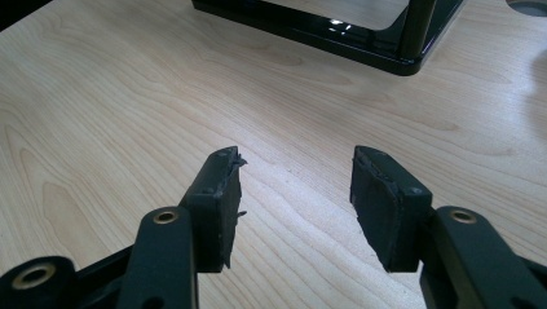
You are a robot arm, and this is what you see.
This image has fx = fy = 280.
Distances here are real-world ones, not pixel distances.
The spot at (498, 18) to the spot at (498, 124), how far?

11.6 centimeters

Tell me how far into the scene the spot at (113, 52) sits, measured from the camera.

31.9 centimeters

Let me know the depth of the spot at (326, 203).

18.1 centimeters

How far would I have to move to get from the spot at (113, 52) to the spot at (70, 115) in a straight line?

9.2 centimeters

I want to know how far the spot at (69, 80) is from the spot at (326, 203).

30.8 centimeters

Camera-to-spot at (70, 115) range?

27.4 centimeters

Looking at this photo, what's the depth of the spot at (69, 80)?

30.6 centimeters

